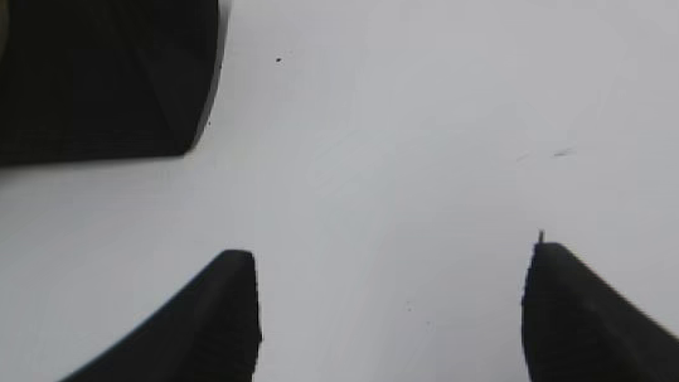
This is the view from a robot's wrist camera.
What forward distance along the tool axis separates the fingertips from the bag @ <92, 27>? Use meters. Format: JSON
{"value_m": 0.239}
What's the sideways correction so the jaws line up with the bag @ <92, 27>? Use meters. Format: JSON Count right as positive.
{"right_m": -0.156}
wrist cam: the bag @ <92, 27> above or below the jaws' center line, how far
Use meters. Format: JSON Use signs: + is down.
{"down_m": -0.004}
